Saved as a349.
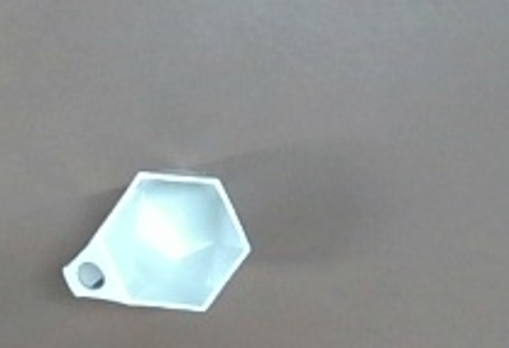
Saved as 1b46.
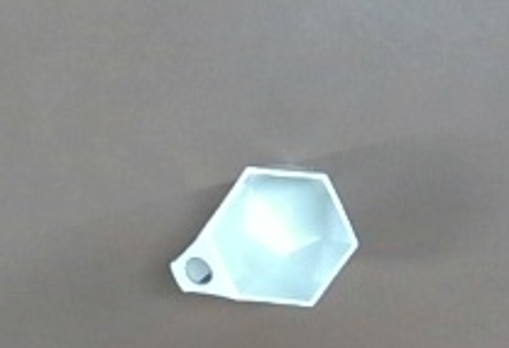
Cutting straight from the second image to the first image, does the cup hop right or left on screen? left
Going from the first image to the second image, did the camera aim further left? yes
